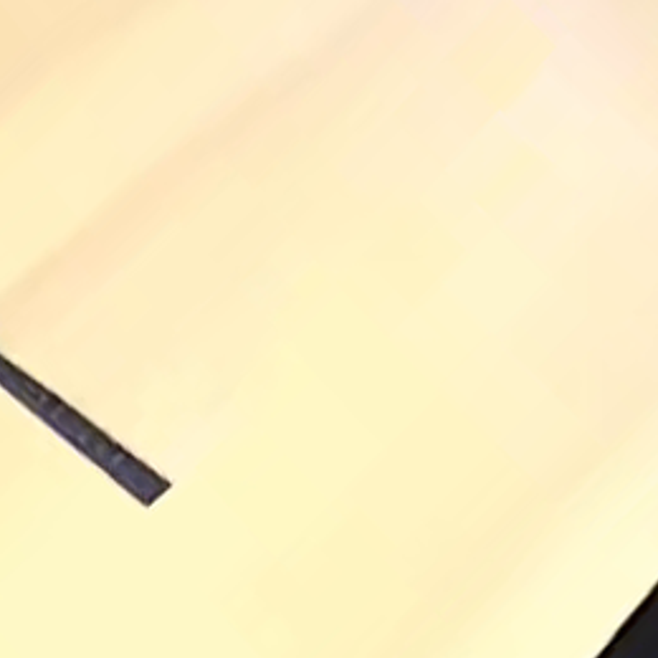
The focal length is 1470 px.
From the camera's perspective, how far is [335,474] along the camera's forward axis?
64.6cm

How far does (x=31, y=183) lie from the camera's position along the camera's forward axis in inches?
25.78

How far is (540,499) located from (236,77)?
218mm

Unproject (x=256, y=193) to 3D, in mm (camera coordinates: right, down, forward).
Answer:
(-31, -59, 637)

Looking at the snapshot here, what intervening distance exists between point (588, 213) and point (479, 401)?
0.092 metres

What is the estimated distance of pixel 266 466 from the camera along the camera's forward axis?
65.5cm

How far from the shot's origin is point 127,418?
0.666 meters

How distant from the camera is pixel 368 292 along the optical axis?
2.071 ft

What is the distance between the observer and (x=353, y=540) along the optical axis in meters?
0.645

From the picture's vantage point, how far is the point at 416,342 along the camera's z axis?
2.061ft

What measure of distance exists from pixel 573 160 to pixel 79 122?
8.50 inches

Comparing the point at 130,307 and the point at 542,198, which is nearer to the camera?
the point at 542,198

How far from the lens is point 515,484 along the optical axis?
0.621 m

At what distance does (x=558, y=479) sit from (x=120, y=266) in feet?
0.697

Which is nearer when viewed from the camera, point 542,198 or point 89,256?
point 542,198

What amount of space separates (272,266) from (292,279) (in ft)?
0.036

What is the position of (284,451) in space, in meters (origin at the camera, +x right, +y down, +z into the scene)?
(-0.020, 0.054, 0.652)

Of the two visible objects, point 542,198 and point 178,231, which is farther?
point 178,231

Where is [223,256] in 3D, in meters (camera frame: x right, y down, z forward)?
(-0.046, -0.032, 0.648)

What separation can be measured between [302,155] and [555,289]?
0.393ft

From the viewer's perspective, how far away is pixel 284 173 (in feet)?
2.074
